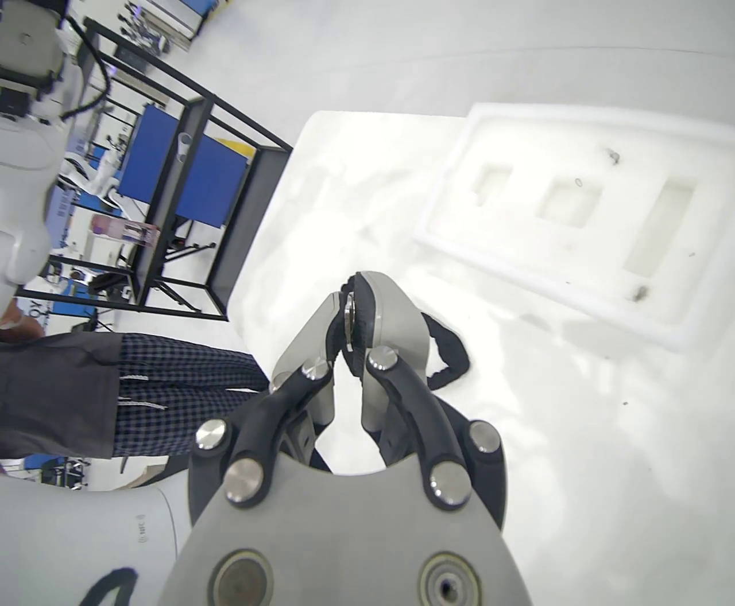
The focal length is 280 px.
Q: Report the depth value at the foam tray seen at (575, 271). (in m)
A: 0.268 m, roughly.
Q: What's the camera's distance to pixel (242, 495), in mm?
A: It's 54 mm away.
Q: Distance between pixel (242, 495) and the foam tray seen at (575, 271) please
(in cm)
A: Estimated: 33.2 cm.
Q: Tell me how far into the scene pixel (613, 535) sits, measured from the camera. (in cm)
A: I'd say 22.9 cm.
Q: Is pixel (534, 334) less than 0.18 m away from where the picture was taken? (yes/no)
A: No
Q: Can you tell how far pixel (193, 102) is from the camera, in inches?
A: Around 36.3 in.
